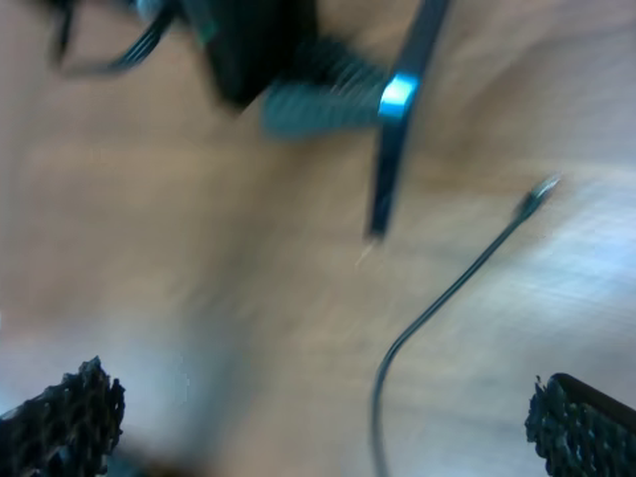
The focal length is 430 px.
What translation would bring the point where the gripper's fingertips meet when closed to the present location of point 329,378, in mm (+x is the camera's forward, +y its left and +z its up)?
(284, -6, -89)

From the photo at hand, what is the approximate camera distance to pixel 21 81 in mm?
812

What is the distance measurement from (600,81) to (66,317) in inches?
27.73

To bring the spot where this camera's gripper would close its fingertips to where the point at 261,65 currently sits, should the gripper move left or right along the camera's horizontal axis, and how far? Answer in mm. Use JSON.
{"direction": "left", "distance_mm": 30}

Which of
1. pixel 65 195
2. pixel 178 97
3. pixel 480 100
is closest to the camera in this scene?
pixel 480 100

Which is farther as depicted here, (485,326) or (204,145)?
(204,145)

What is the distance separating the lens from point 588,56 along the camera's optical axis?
290 mm

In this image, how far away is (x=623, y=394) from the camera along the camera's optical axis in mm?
258

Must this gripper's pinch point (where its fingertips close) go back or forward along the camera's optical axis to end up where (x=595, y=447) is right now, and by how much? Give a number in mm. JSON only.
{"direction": "back", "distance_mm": 19}

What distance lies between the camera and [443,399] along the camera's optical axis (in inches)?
12.62

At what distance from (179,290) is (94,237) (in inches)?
8.14

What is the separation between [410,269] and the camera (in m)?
0.35

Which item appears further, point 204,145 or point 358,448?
point 204,145

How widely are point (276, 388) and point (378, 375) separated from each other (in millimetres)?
111

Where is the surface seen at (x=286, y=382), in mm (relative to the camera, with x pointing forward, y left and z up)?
(405, 29, -135)

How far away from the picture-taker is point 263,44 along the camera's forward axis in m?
0.19

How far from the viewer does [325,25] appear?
429mm

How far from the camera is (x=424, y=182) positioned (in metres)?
0.35

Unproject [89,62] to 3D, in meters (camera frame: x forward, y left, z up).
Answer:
(0.697, 0.364, 0.280)

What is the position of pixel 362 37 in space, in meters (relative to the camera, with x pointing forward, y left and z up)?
(0.401, -0.042, 0.189)

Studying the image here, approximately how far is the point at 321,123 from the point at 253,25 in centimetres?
4.9

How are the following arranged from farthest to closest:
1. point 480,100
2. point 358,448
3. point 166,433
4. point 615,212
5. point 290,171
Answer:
point 166,433 > point 290,171 > point 358,448 > point 480,100 > point 615,212

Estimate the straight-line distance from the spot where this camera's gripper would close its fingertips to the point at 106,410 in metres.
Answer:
0.05

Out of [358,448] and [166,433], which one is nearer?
[358,448]

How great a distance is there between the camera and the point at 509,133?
12.39 inches

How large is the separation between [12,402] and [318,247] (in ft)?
2.10

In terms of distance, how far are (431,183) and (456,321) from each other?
111 mm
